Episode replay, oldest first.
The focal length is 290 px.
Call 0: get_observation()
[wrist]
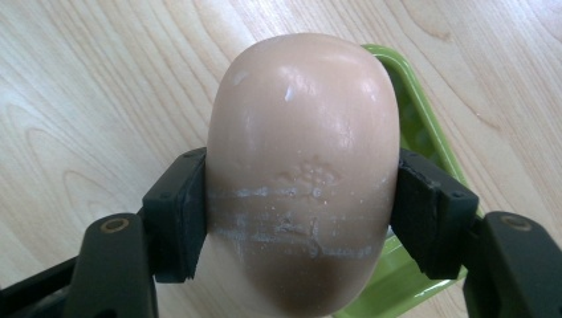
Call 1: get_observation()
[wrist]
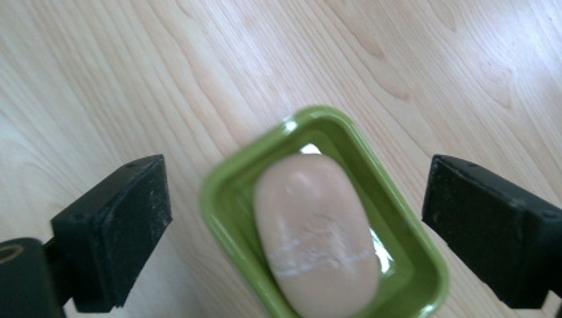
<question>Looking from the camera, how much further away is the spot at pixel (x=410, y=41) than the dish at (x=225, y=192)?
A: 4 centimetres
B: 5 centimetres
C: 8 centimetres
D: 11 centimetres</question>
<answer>A</answer>
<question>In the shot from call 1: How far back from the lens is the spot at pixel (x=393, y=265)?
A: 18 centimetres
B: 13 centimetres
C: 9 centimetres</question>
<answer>A</answer>
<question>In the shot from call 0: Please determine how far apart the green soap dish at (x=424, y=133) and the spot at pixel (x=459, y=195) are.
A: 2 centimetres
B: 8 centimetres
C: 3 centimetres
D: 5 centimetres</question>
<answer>B</answer>
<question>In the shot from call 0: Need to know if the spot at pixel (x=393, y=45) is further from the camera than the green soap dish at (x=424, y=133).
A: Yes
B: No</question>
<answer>A</answer>
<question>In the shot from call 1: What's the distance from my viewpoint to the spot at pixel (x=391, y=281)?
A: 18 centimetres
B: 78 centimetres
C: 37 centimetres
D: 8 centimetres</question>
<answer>A</answer>
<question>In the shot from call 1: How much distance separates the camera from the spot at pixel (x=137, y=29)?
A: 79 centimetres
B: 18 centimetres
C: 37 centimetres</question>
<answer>B</answer>
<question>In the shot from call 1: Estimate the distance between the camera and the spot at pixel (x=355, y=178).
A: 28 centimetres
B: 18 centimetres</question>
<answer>B</answer>
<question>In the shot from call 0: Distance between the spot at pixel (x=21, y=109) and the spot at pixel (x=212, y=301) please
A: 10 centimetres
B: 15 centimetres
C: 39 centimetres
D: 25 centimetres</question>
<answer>B</answer>
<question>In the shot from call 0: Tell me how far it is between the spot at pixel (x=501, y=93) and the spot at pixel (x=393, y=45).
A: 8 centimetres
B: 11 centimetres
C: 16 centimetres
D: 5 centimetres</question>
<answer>A</answer>
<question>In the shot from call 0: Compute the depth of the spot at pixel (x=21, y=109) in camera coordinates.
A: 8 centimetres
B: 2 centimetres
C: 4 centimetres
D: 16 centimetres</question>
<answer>D</answer>
